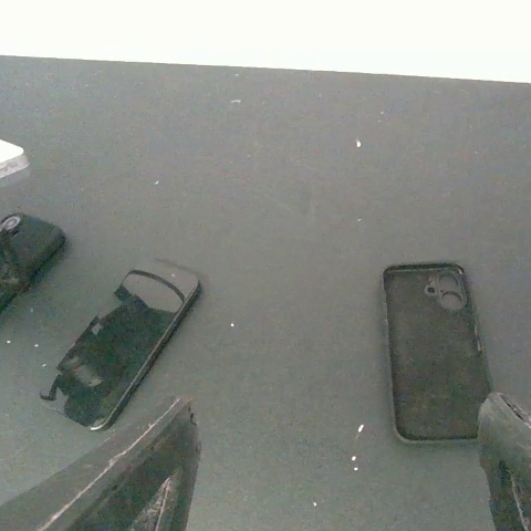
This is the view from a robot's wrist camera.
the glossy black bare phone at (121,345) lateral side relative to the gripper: left
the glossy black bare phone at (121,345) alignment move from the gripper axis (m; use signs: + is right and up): [-0.180, -0.147]
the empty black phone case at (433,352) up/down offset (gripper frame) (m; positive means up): -0.137
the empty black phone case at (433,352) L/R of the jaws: right
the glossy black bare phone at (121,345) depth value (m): 0.363
